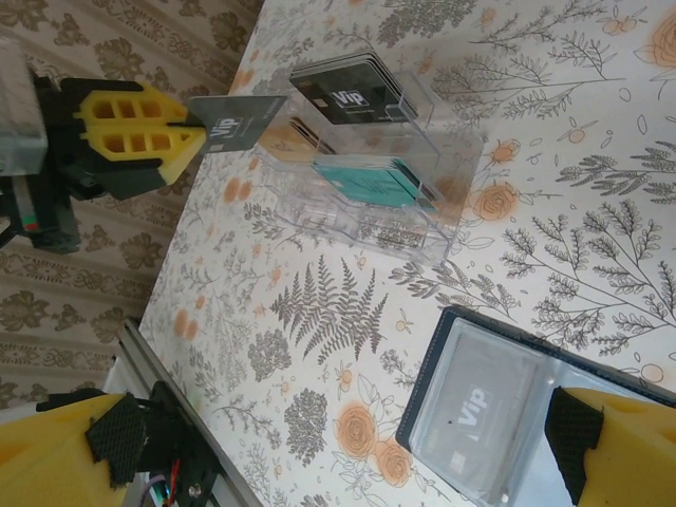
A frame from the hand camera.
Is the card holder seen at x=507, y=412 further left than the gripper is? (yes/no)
no

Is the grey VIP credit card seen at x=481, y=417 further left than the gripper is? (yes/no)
no

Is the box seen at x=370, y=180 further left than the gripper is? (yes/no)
no

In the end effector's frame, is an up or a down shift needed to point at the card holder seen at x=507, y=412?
In the tool frame, the vertical direction toward the card holder seen at x=507, y=412 is down.

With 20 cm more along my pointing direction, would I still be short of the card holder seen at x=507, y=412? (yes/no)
no

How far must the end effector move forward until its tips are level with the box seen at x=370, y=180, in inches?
About 8.7 in along the axis.

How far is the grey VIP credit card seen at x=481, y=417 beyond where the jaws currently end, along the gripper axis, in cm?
Roughly 11.3 cm ahead of the tips.

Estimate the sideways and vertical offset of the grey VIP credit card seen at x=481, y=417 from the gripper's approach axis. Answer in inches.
It's 3.3 in to the right and 4.9 in down.

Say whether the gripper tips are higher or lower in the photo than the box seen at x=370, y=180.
The gripper tips are lower in the photo.

